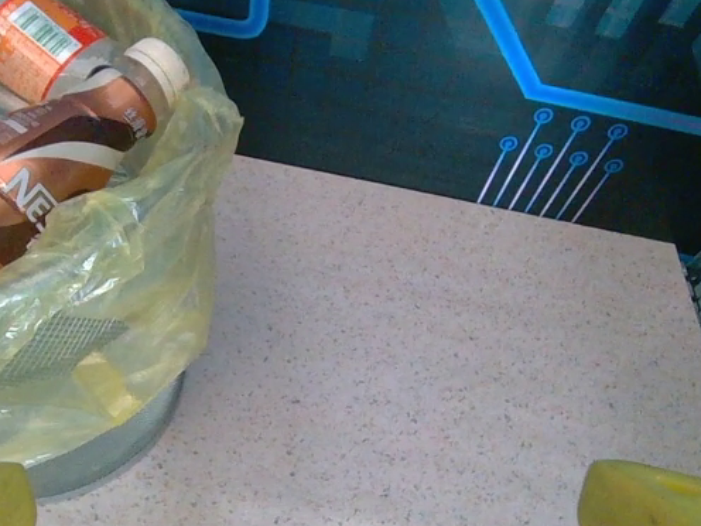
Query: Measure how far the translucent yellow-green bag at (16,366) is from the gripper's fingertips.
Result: I estimate 165 mm.
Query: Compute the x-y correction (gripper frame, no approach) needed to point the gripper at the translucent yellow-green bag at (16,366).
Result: You'd move 112 mm to the left and 52 mm down.
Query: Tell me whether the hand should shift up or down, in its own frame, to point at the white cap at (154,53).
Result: In gripper coordinates, pointing straight at the white cap at (154,53) requires the gripper to move up.
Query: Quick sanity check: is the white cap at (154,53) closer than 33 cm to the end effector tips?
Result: Yes
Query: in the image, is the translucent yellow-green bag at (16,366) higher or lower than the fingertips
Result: In the image, the translucent yellow-green bag at (16,366) appears higher than the fingertips.
